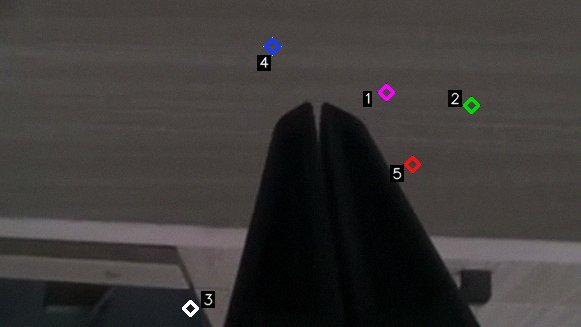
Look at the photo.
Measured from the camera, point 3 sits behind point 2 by 0.629 meters.
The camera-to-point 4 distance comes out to 0.436 meters.
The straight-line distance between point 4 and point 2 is 0.141 meters.
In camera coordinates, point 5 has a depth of 0.390 meters.
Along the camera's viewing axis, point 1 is 0.417 meters out.
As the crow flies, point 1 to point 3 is 0.728 meters.
